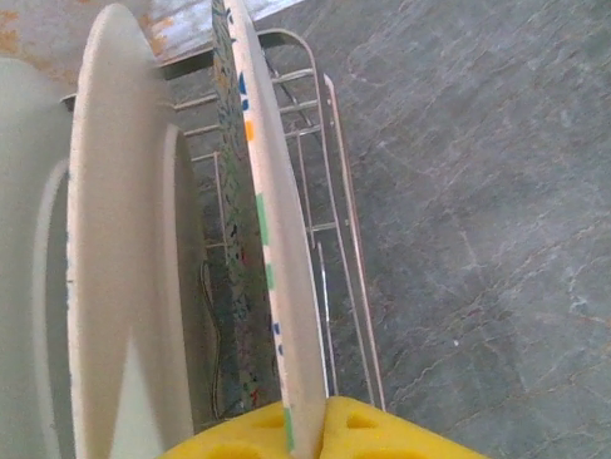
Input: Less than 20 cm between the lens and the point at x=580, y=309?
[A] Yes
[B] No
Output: [B] No
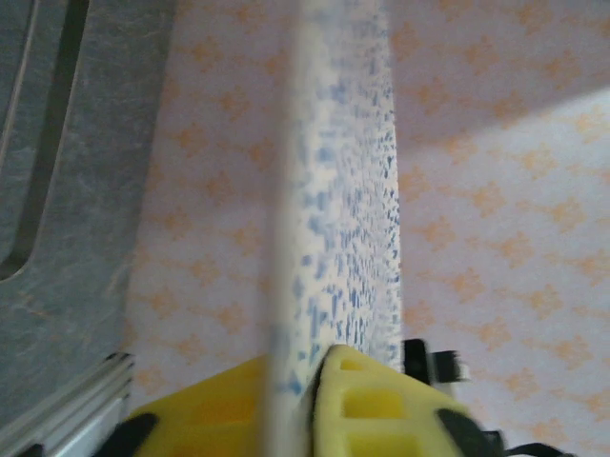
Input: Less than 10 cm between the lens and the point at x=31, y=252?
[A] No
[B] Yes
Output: [A] No
